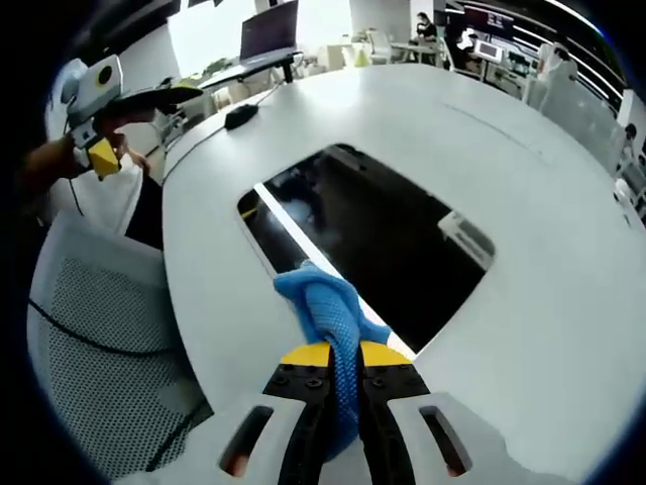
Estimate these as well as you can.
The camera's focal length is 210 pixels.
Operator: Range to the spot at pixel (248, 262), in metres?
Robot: 0.179 metres
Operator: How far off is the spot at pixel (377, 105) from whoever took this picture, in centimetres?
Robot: 34.4 centimetres
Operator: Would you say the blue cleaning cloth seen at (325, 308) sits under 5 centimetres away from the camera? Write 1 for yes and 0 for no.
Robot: 0
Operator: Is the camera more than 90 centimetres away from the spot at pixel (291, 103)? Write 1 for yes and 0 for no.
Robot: 0
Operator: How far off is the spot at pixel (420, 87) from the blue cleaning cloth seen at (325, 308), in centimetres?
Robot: 61.5 centimetres
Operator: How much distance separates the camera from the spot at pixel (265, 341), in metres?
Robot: 0.140 metres
